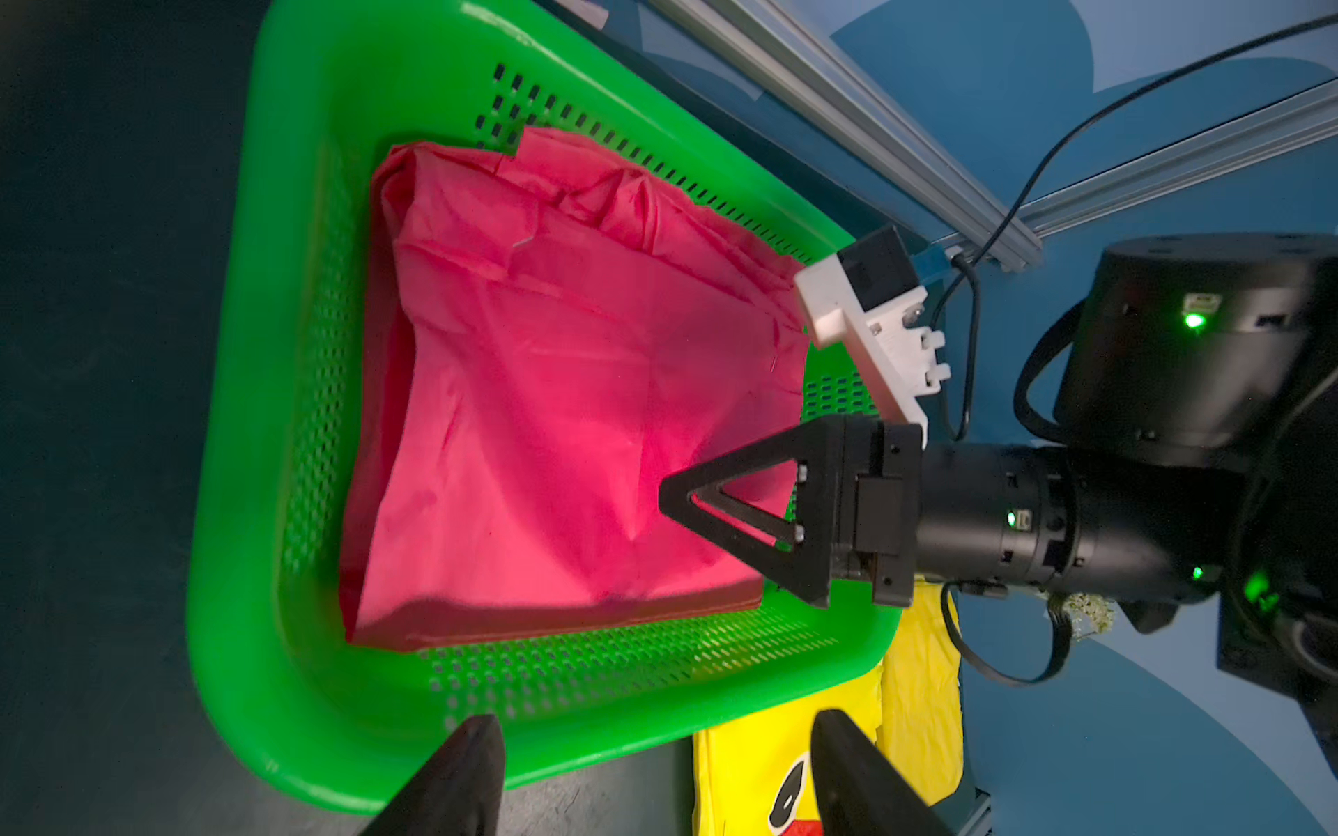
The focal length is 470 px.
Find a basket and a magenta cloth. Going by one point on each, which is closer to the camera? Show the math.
Basket: pixel (369, 74), depth: about 16.8 cm
Magenta cloth: pixel (587, 343), depth: about 23.1 cm
Compare the depths: 16.8 < 23.1
Answer: basket
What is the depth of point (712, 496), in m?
0.197
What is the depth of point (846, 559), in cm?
17.5
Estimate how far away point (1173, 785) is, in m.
0.507
